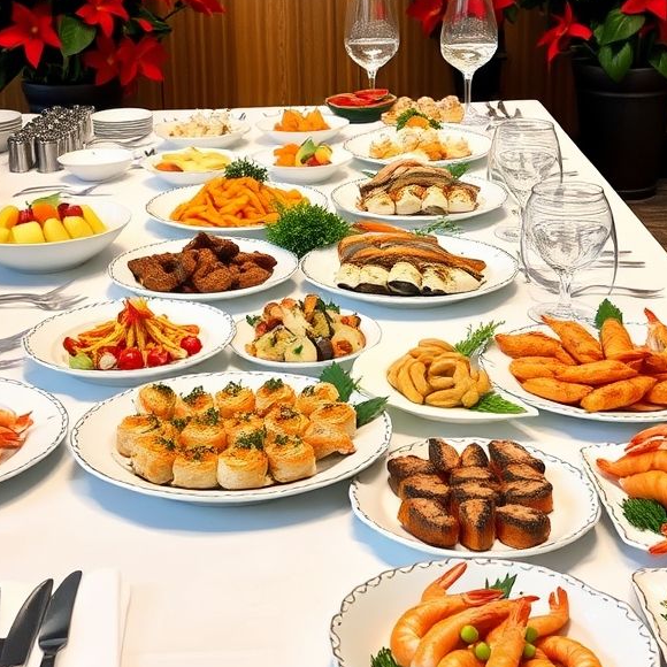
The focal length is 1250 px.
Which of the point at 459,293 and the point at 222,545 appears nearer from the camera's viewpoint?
the point at 222,545

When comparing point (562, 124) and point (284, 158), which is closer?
point (284, 158)

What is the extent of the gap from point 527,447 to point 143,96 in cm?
420

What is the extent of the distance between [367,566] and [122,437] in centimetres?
30

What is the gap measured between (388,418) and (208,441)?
7.6 inches

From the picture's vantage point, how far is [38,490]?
1.26 m

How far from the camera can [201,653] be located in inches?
39.3

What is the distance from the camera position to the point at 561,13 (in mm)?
4910

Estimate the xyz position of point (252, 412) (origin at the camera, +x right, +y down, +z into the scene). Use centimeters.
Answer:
(-8, 8, 130)

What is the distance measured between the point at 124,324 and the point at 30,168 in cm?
117

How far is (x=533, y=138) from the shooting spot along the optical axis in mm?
2120

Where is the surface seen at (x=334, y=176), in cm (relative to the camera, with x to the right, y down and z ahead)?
(0, -32, 252)

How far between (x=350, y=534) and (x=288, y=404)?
0.18 metres

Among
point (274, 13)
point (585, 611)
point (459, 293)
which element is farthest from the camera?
point (274, 13)

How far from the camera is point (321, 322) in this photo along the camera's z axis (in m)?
1.54

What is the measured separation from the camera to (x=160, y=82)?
509 cm

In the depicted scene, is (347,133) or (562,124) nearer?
(347,133)

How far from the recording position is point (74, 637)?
995 mm

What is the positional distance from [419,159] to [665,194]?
3.30 meters

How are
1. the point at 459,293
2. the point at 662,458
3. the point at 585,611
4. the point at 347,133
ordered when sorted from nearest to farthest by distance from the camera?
the point at 585,611
the point at 662,458
the point at 459,293
the point at 347,133

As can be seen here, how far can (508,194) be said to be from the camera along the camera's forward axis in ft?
7.37

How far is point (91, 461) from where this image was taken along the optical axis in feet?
4.04

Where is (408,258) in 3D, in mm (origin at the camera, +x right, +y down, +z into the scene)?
(105, -106, 1753)
